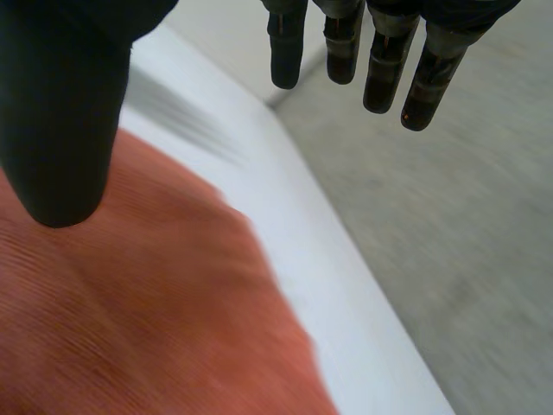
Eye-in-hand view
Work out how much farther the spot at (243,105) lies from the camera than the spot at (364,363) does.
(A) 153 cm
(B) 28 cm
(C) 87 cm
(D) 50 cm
B
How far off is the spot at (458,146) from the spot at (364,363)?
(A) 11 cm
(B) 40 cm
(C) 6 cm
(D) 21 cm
B
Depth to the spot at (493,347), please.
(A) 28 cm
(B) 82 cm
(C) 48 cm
C
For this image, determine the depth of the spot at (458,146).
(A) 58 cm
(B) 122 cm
A
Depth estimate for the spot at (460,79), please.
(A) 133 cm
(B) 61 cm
B
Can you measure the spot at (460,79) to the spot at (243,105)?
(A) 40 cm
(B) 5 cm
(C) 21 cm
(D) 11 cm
A
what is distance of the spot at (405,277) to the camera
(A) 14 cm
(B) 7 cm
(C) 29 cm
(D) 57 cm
D
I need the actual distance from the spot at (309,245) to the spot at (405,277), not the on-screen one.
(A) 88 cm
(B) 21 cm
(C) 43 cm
B
